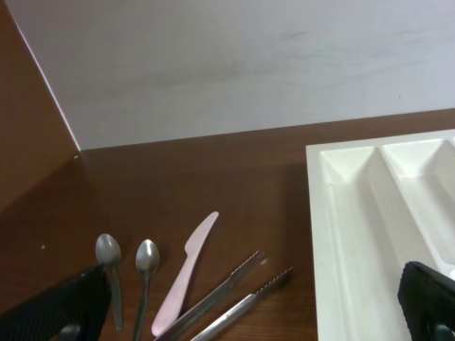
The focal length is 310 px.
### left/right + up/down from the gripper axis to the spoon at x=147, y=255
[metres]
The alignment correction needed for the spoon at x=147, y=255 in the end effector's frame is 0.121 metres to the left and 0.160 metres down.

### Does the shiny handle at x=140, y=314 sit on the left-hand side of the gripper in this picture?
yes

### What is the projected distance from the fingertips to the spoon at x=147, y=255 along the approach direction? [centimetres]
Looks like 19.2 centimetres.

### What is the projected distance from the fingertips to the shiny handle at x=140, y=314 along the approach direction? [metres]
0.132 metres from the fingertips.

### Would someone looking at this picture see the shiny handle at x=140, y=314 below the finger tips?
Yes.

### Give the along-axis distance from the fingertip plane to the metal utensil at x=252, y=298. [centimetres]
13.1 centimetres along the approach axis.

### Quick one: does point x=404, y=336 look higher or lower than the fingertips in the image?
Point x=404, y=336 is lower in the image.

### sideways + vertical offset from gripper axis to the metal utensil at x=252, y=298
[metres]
The in-plane displacement from the gripper axis to the metal utensil at x=252, y=298 amounts to 0.004 metres to the left and 0.157 metres down.

